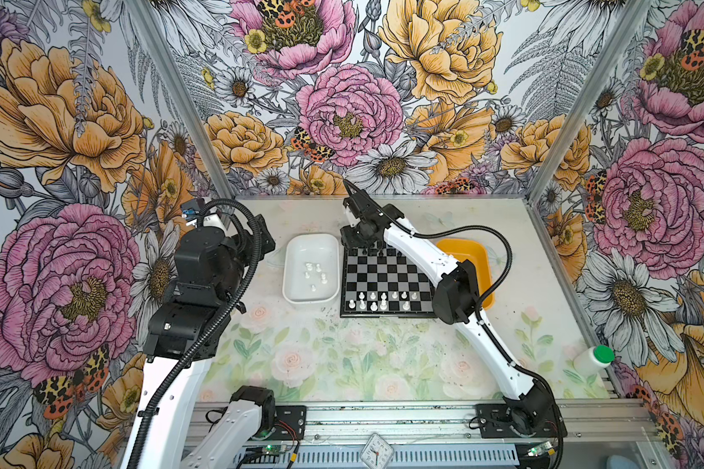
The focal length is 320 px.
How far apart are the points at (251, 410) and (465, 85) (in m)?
0.999
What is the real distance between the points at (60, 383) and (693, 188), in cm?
129.9
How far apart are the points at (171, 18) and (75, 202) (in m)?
0.528
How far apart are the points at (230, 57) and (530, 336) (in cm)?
114.4
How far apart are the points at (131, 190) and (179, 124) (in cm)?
30.6
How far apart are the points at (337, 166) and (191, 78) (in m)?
0.517
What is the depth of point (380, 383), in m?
0.811
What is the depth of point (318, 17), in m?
0.824
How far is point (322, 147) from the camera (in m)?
1.116
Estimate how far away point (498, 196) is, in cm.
130.7
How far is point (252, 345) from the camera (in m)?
0.874
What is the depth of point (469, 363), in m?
0.845
